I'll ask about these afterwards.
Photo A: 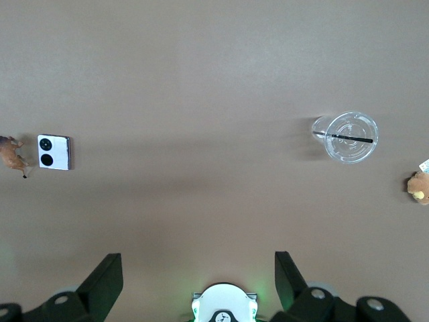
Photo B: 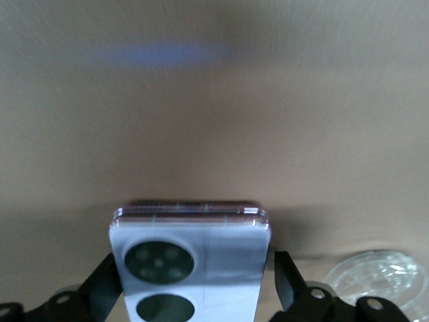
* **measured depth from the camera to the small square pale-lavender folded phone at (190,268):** 12.9 centimetres
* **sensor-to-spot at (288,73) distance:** 9.3 centimetres
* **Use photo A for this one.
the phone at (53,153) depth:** 64.5 centimetres
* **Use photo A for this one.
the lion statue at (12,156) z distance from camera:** 64.1 centimetres
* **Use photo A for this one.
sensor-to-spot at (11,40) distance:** 59.7 centimetres
